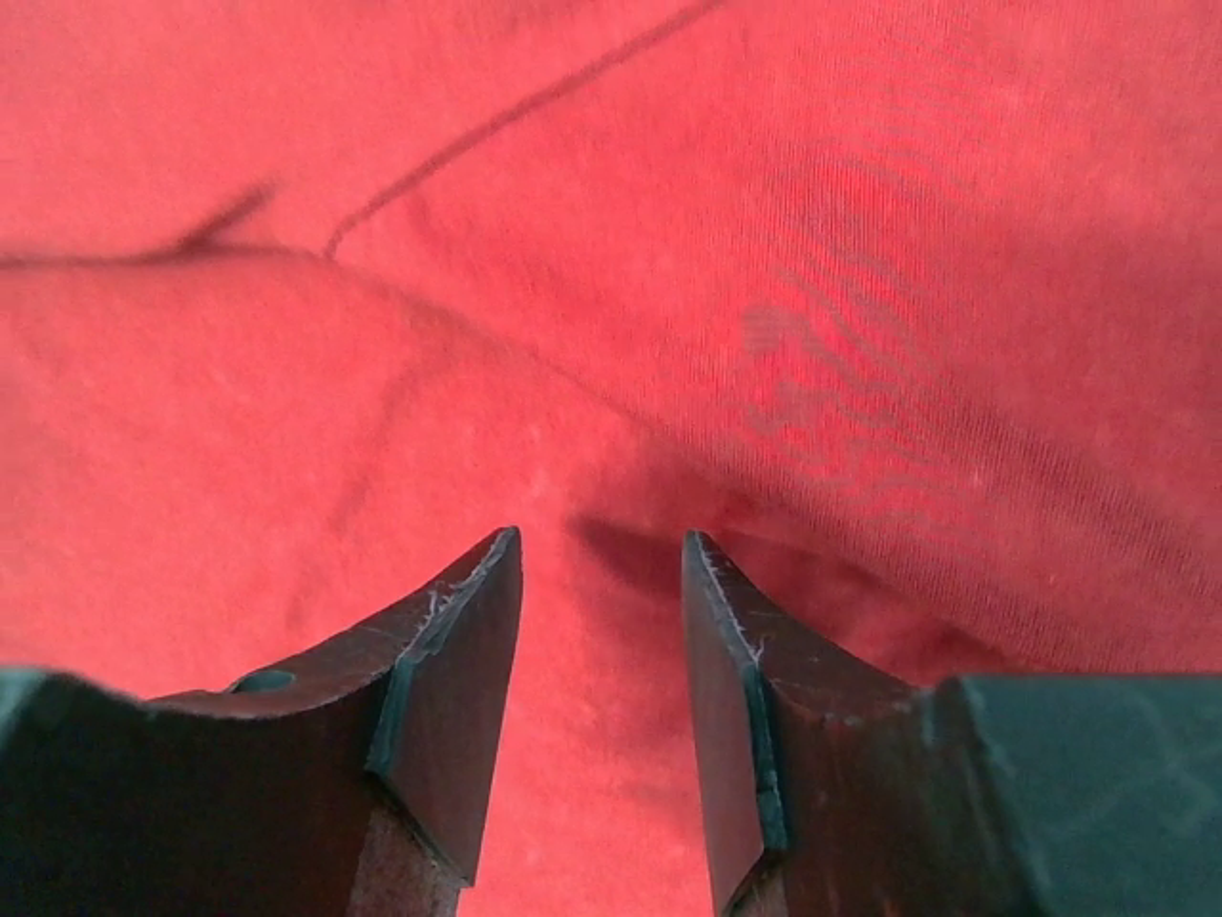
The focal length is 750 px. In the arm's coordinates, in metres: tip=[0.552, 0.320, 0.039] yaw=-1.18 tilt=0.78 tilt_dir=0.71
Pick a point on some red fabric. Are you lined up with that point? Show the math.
Red fabric: pixel (842, 287)
Going straight down, the gripper lands at: (620, 532)
Error right in the picture ~ 0.045 m
Error up in the picture ~ 0.049 m
Picture right, in the arm's axes = (cos(yaw), sin(yaw)) = (cos(-1.18), sin(-1.18)) = (0.381, -0.925)
Picture up, in the arm's axes = (-sin(yaw), cos(yaw)) = (0.925, 0.381)
Move = error right * picture right + error up * picture up = 0.045 * (0.381, -0.925) + 0.049 * (0.925, 0.381) = (0.062, -0.023) m
Goal = tip + move = (0.552, 0.320) + (0.062, -0.023) = (0.614, 0.297) m
Distance to move = sqrt(0.062**2 + (-0.023)**2) = 0.066 m
Lined up (within 0.02 m)? 0.066 >= 0.02, so no
